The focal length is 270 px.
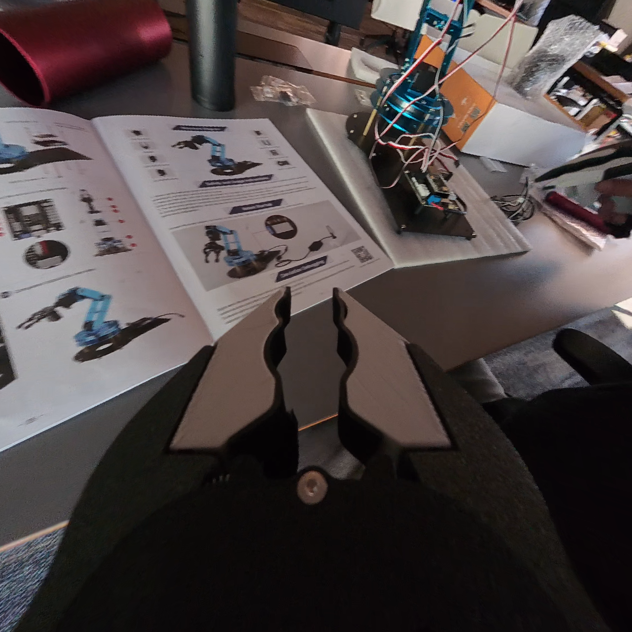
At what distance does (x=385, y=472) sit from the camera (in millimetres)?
57

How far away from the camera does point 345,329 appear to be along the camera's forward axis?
102 mm

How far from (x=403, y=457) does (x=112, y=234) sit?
0.837ft

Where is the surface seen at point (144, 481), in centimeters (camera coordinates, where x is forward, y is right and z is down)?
(5.6, -3.6, 3.5)

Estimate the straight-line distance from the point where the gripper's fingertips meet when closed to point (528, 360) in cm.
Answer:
162.2

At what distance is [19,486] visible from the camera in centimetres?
13.4

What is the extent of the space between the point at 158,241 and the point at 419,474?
9.75 inches

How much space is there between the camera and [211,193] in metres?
0.271

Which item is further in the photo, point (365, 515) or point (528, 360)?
point (528, 360)

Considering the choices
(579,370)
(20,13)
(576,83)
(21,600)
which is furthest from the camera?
(576,83)

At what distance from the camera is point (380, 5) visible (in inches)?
27.53

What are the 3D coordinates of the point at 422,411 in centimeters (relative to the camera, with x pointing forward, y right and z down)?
(7.1, 2.8, 2.5)

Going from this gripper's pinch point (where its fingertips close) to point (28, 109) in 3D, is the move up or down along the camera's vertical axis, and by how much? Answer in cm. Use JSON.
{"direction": "up", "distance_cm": 17.4}

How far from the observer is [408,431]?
66 millimetres

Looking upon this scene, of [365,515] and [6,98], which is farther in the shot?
[6,98]

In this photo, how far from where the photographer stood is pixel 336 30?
1.207m

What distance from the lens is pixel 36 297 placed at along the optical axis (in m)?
0.173

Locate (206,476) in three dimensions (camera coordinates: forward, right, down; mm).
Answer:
(57, -24, 35)

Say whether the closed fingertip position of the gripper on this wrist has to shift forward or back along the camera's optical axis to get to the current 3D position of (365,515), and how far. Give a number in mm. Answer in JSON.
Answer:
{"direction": "back", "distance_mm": 105}

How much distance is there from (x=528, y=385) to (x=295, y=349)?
1.486m

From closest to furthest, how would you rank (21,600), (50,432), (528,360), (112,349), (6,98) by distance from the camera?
(50,432), (112,349), (6,98), (21,600), (528,360)

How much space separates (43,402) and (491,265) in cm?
46.4

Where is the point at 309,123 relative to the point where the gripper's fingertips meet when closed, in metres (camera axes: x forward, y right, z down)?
(0.254, -0.009, -0.280)

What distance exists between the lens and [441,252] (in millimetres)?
337

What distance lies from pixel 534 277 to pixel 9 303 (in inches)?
21.74

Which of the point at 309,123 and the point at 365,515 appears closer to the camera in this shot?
the point at 365,515

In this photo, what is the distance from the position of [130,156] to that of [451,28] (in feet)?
1.398
